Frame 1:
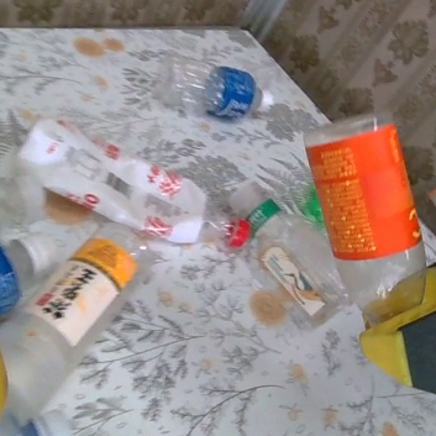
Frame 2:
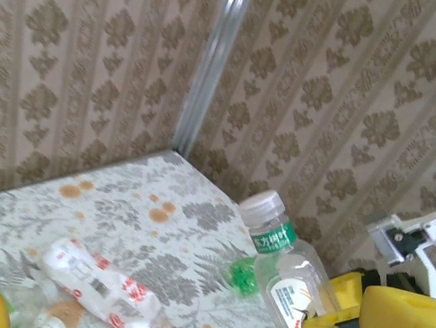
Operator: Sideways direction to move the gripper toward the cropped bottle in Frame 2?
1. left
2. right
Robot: 2
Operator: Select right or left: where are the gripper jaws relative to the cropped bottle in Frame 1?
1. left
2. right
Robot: 2
